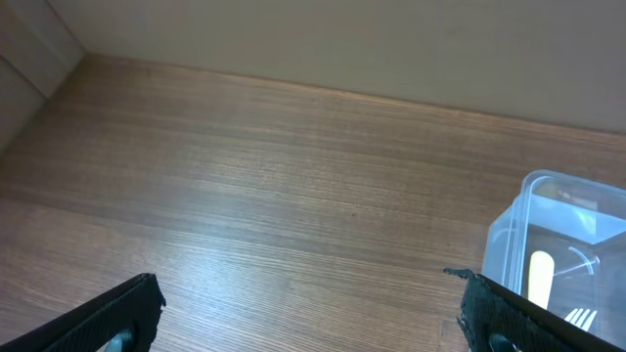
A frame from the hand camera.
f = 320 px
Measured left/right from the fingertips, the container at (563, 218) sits 0.258 metres right.
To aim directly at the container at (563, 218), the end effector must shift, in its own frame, down.
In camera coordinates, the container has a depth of 0.324 metres.
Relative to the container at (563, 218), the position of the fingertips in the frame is lower.
